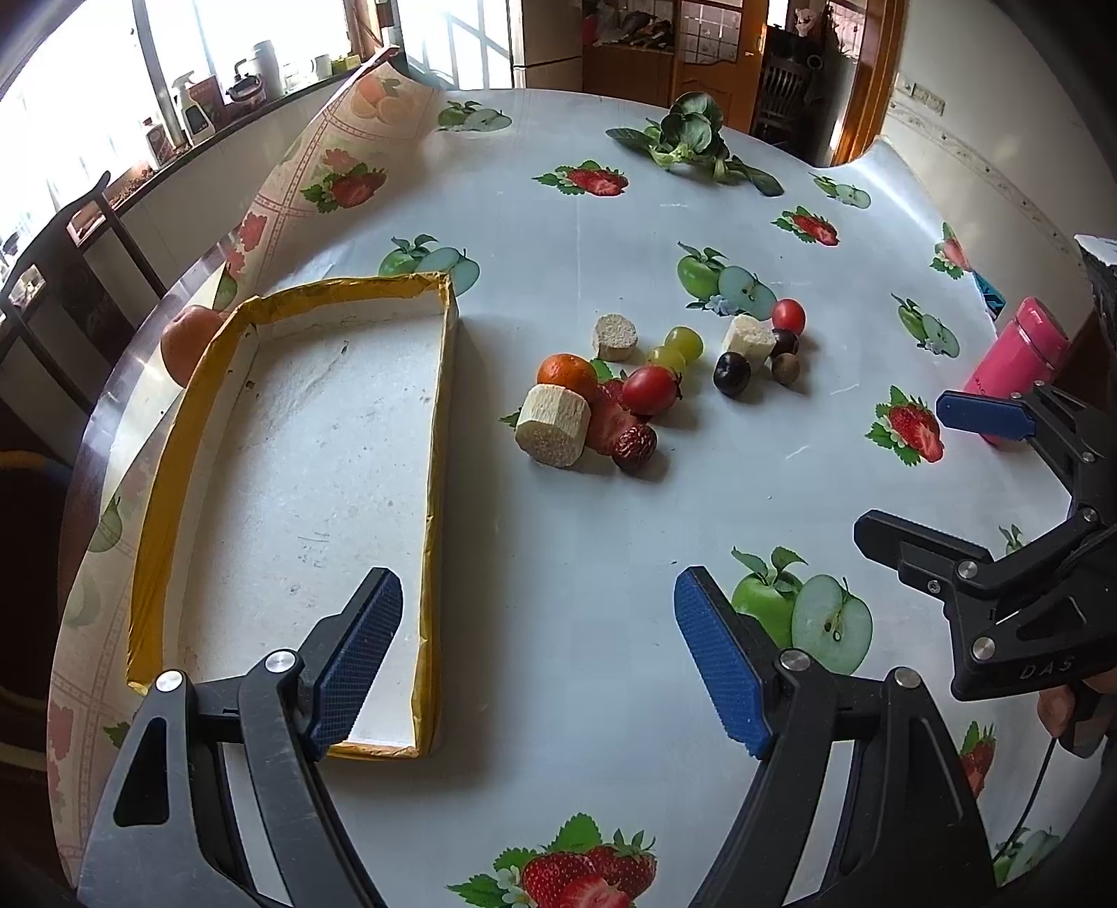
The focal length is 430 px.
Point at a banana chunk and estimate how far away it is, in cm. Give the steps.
Position in the image: (552, 424)
Opposite edges: (541, 462), (565, 388)
Size in pixels = √((565 - 541)² + (462 - 388)²) = 78 px
True size ≈ 4.3 cm
Depth = focal length · true size / size in pixels = 430 · 4.3 / 78 = 23.7 cm
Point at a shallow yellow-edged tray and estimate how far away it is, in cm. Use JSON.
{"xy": [300, 474], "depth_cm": 24.4}
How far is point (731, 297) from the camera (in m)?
0.309
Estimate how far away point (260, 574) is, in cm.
20.9
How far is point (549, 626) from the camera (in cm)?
19.7
